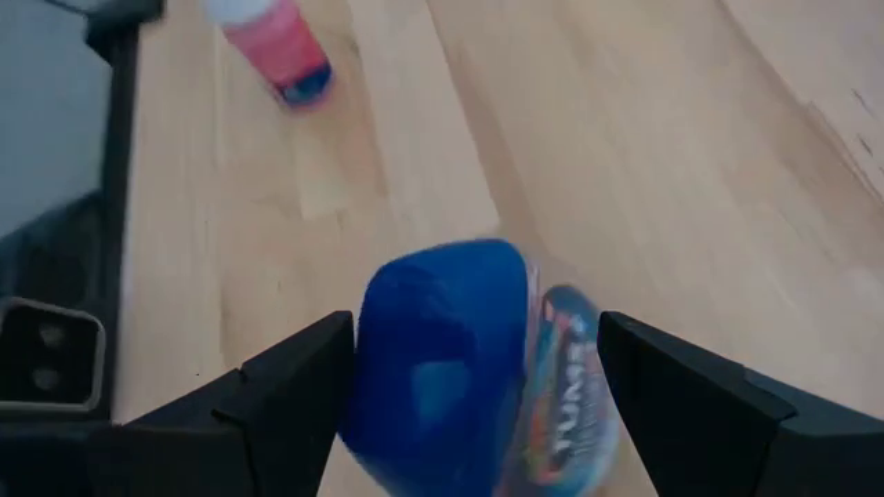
Prompt: In a straight line, how far is the squat blue-lidded bottle located at 456,366 from the fingertips? [cm] Leave out the unit.
Response: 2

Prompt: Is the lid located at 413,344 to your left, gripper-wise? (yes/no)
Response: yes

